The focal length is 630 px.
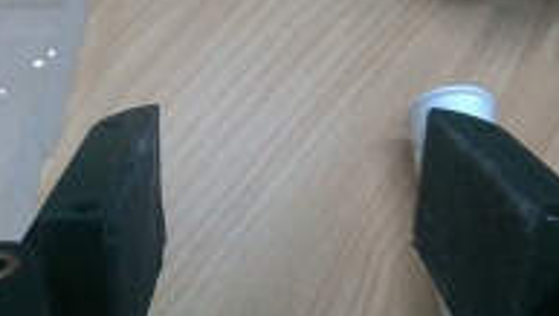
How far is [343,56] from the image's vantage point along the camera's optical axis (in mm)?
227

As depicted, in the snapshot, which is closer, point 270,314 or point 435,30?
point 270,314

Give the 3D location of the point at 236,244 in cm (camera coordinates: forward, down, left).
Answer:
(18.4, 2.5, 1.3)

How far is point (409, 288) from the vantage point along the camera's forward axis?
17.9 cm

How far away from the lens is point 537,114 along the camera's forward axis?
0.708ft

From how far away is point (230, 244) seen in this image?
0.184 m

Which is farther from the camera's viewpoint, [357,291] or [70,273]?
[357,291]

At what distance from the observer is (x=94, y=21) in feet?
0.770

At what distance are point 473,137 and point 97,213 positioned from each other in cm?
5.5

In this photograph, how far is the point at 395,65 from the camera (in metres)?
0.226

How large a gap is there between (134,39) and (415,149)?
109mm

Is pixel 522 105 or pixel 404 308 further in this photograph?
pixel 522 105

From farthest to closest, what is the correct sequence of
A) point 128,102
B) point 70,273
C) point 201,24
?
point 201,24 → point 128,102 → point 70,273

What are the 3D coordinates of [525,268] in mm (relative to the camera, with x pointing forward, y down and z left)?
(77, 13, -29)

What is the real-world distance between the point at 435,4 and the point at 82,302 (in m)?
0.204

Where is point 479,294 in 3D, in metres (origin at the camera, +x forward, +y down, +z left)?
(0.086, 0.018, -0.026)

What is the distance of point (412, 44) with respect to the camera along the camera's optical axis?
23.2 cm

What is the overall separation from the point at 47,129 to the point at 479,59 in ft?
0.500

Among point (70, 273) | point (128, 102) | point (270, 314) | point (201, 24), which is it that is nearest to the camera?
point (70, 273)

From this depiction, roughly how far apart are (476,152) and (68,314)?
2.32 inches

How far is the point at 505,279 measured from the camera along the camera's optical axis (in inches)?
3.16

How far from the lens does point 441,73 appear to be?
0.224 metres

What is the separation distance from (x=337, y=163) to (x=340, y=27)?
61mm
